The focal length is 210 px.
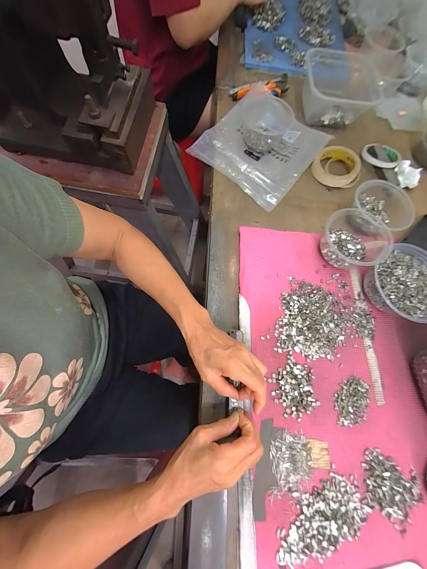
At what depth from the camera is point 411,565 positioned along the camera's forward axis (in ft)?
0.946

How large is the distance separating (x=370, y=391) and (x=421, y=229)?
1.465ft

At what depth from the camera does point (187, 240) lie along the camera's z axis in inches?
45.13

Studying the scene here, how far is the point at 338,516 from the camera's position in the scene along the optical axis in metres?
0.297

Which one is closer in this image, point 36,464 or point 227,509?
point 227,509

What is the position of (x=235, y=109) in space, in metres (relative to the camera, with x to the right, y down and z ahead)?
(0.053, -0.420, 0.516)

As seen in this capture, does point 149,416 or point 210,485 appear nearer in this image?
point 210,485

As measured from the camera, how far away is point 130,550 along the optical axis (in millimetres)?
454

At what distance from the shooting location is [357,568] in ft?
0.951

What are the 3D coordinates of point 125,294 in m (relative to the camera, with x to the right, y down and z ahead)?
(-0.226, 0.026, 0.549)

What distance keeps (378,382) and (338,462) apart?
14.2 centimetres

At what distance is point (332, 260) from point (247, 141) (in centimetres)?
33.1

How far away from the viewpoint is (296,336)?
371 millimetres

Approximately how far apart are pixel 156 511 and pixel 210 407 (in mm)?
131

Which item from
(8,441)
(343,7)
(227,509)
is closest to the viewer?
(8,441)

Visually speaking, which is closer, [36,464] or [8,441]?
[8,441]

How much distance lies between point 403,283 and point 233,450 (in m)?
0.364

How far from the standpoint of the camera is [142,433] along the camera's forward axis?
438mm

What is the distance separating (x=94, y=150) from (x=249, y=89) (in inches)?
15.34

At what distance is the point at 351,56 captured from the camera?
1.690ft

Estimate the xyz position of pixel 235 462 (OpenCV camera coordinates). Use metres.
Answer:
(0.025, 0.207, 0.249)

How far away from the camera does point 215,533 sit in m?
0.290

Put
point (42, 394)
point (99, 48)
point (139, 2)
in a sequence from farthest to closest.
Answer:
point (139, 2)
point (99, 48)
point (42, 394)
